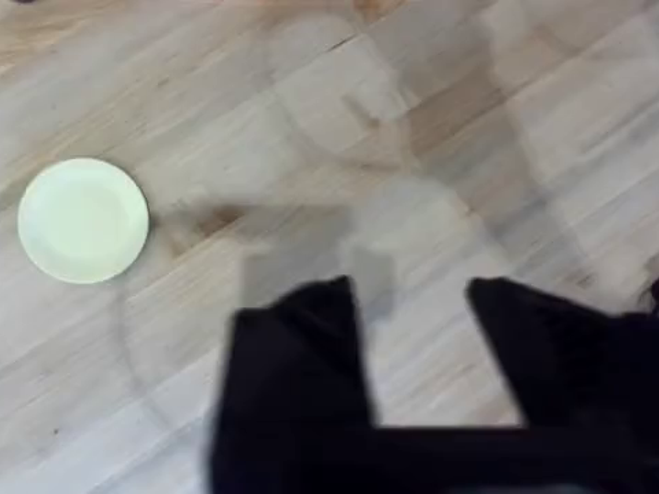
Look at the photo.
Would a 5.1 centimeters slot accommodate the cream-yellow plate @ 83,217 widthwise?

No.

